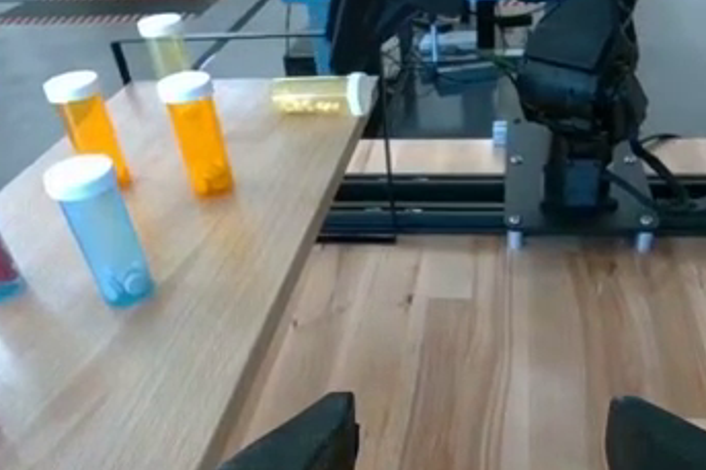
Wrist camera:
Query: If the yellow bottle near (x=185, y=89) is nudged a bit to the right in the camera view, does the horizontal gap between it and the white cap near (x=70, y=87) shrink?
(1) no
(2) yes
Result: 1
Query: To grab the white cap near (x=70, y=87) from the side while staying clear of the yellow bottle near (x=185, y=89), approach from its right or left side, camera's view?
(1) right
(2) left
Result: 2
